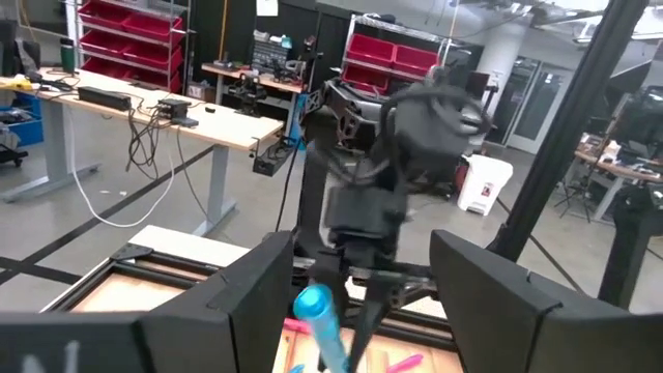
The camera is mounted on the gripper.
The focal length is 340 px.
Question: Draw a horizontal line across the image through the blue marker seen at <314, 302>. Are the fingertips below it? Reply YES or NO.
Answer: NO

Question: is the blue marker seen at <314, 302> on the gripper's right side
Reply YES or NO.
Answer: NO

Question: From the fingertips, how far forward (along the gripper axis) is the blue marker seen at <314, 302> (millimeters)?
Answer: 58

